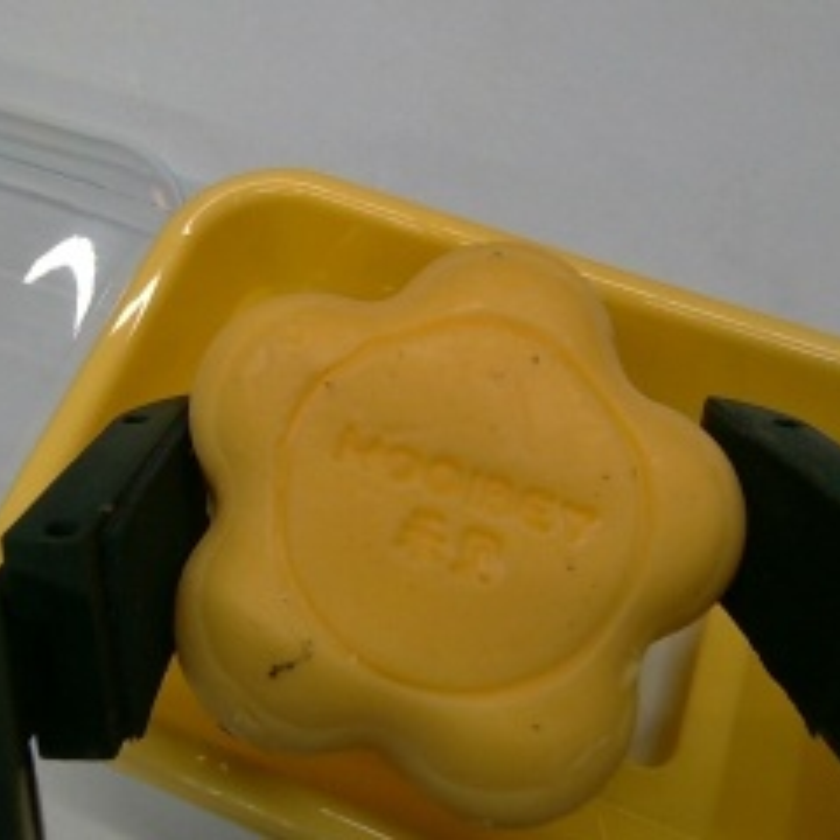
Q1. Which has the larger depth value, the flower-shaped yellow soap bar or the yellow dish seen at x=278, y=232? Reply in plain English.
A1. The yellow dish is more distant.

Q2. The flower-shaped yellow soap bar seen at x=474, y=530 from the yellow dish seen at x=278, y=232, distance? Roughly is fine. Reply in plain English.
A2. It comes to 8 centimeters.

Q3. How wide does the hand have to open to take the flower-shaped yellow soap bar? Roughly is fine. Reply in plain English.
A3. Approximately 5 centimeters.

